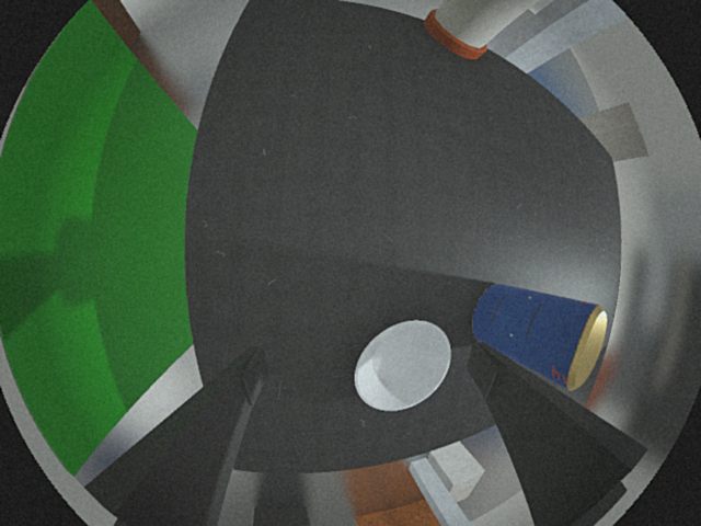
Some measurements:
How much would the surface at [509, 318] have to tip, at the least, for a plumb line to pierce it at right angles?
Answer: 90°.
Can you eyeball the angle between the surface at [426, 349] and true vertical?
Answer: 44°.
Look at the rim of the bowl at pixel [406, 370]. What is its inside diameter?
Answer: 8.0 centimeters.
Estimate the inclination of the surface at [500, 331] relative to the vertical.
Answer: 0°.
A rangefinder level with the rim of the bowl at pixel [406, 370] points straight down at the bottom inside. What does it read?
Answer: 2.0 centimeters.
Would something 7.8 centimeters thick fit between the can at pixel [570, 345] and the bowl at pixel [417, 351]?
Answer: No.
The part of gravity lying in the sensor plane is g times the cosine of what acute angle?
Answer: 78°.
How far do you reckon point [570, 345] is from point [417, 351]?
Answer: 12.9 centimeters.
